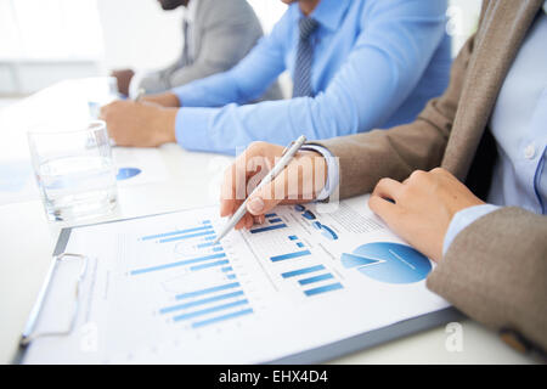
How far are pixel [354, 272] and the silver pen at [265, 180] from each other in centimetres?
Around 11.0 cm.
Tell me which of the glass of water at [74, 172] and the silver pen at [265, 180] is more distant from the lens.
The glass of water.
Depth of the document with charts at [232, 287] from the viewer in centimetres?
Around 28.3 cm.
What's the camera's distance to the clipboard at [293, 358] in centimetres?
Around 23.9 cm.
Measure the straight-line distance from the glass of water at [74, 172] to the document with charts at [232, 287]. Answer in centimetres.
Around 23.4 cm.
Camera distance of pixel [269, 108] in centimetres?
Around 55.7 cm.
